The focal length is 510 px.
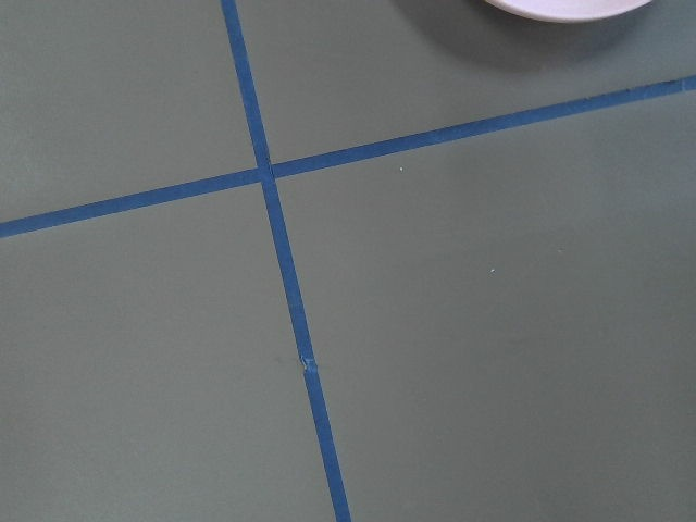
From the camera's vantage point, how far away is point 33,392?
34.4 centimetres

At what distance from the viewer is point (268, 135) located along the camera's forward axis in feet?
1.16

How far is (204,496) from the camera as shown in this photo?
0.35 meters

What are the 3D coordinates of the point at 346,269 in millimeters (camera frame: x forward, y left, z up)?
(354, 2, -4)

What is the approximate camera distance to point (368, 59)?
35.6cm

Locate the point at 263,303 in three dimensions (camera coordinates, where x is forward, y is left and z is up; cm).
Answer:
(35.1, 5.9, -2.8)

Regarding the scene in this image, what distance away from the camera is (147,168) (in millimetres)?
349

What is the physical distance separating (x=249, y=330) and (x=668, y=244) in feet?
1.00

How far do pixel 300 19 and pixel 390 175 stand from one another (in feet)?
0.41

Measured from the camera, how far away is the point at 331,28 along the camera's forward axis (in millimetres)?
355

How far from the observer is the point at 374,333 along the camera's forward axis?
35.4 centimetres

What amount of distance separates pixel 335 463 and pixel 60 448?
0.19 metres

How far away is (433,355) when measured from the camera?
1.168ft

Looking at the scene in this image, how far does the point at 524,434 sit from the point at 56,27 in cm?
43.3

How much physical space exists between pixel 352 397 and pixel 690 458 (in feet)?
0.81

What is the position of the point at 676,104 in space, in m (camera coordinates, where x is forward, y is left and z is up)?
(0.364, -0.238, 0.115)

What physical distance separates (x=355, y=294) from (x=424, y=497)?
0.495 feet

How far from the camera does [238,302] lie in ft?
1.15
